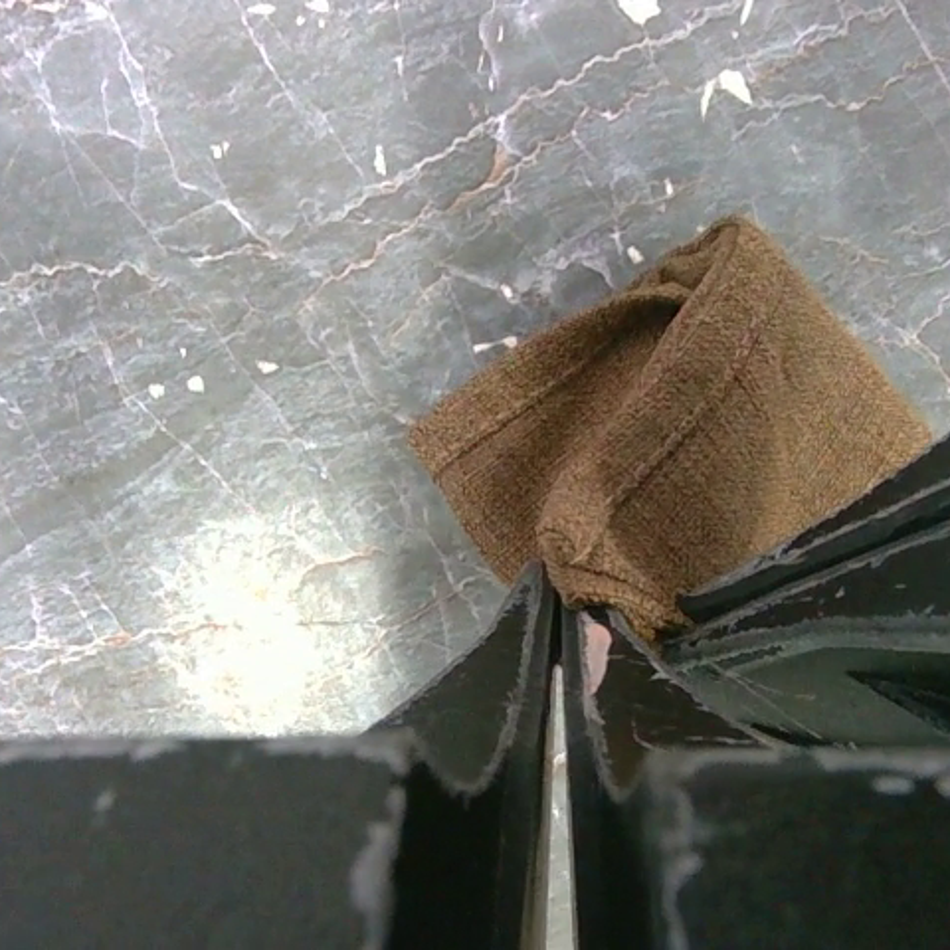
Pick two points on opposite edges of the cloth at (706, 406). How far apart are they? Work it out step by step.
True size ≈ 8.1 cm
Endpoints: (491, 565), (831, 315)
Apparent size = √((831 − 491)² + (565 − 315)²) = 422 px
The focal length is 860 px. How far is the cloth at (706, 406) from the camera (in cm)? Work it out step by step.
Distance from the camera = focal length × true size ÷ apparent size = 860 × 8.1 ÷ 422 = 16.5 cm
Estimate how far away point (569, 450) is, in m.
0.160
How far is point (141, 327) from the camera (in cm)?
16.1
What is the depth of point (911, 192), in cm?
18.4
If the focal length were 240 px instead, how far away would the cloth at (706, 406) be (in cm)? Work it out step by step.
Distance from the camera = focal length × true size ÷ apparent size = 240 × 8.1 ÷ 422 = 4.6 cm
